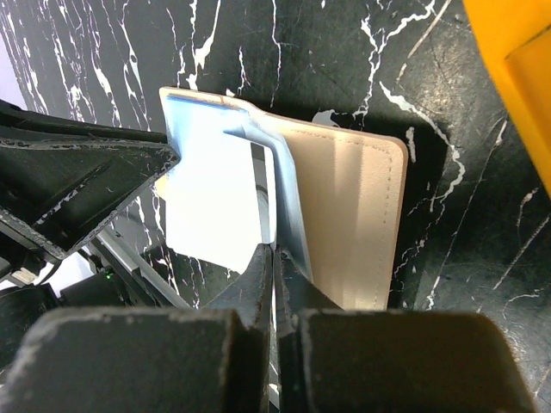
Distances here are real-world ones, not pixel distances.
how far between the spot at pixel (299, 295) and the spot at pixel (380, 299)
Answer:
Just about 5.9 centimetres.
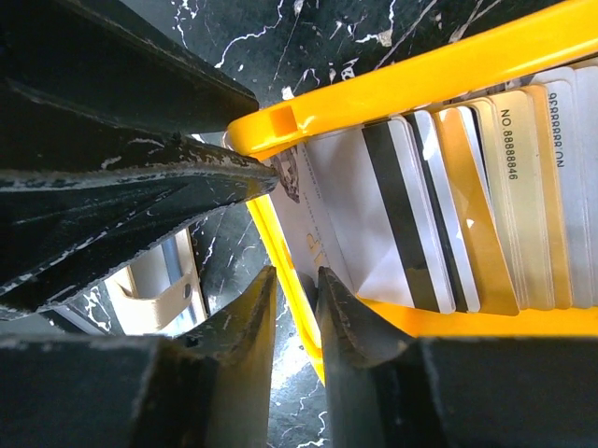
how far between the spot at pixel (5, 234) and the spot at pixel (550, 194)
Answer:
Just about 15.8 centimetres.
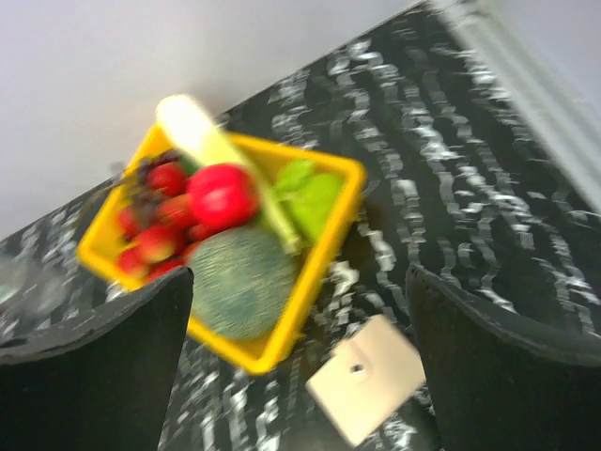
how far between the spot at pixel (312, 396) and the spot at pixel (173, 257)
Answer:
Just about 21.6 centimetres.
